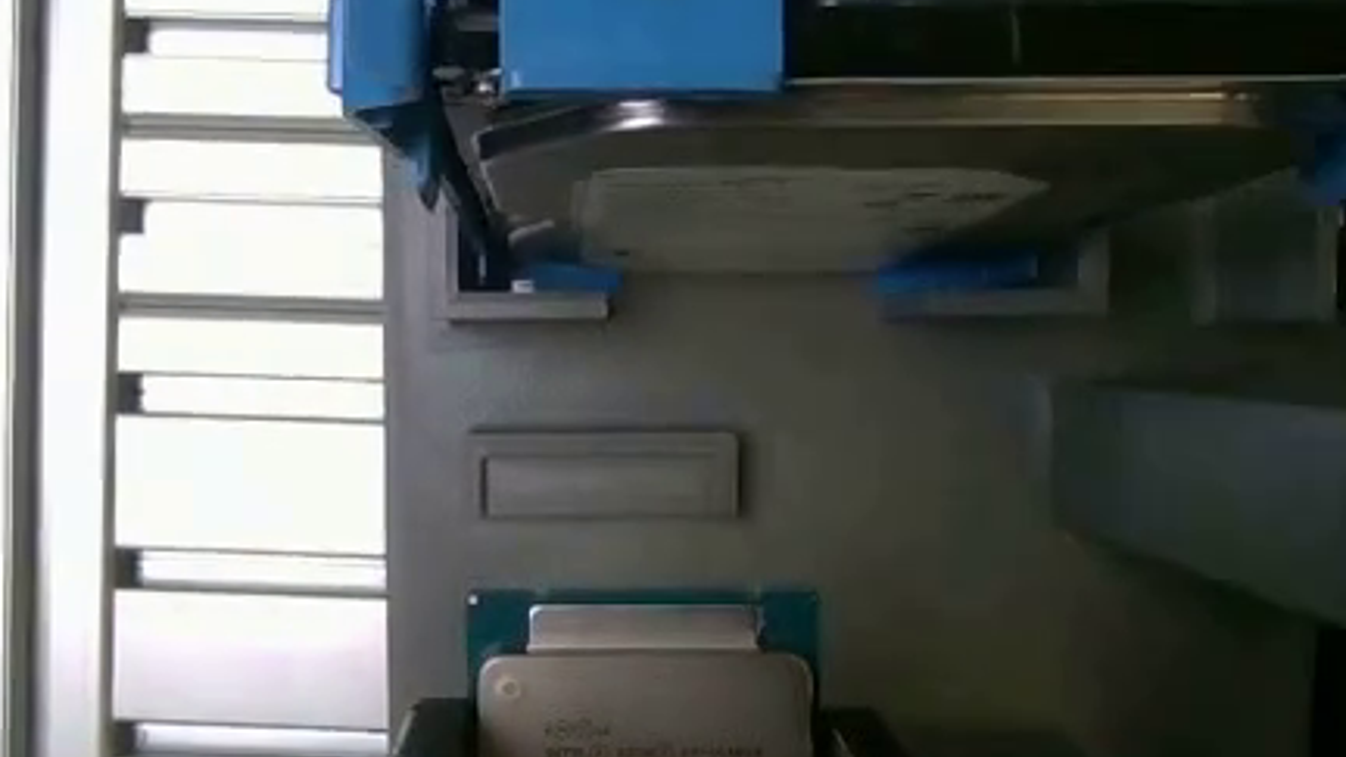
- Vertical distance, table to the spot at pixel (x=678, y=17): 15.9 cm
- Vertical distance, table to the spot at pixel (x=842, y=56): 15.2 cm
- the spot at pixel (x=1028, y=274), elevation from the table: 2.8 cm
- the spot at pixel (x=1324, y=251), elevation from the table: 3.6 cm
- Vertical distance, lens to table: 27.1 cm
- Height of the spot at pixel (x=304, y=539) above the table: 0.0 cm
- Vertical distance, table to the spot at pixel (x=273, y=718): 0.0 cm
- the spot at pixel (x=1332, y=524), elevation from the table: 10.8 cm
